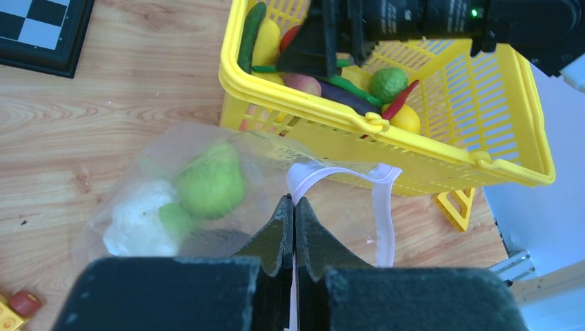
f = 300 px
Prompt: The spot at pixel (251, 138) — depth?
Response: 34.1cm or so.

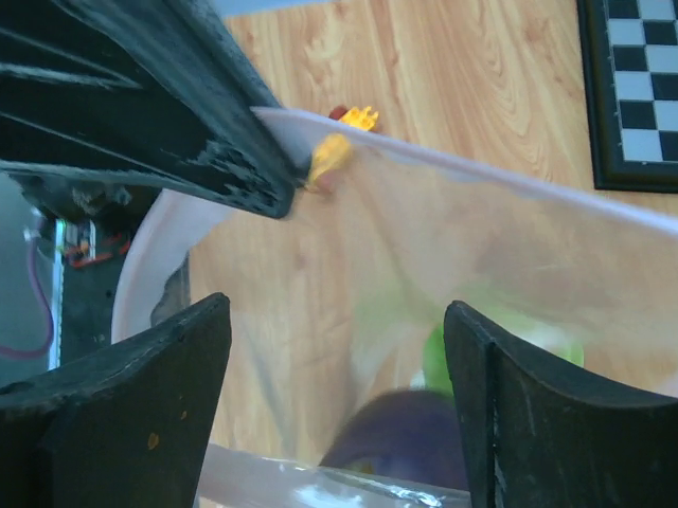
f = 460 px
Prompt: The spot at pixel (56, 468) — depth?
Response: 6.2cm or so.

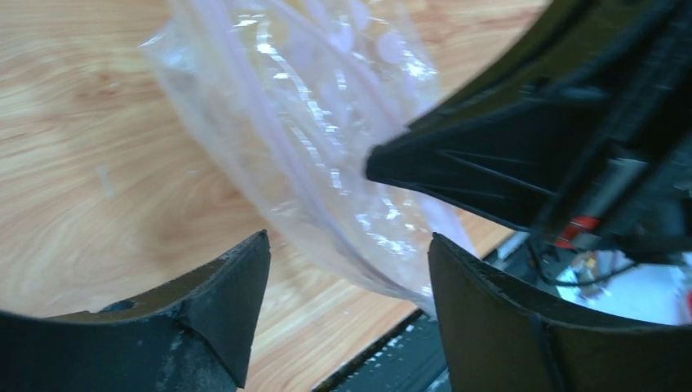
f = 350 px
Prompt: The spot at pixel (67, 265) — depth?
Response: 21.9cm or so.

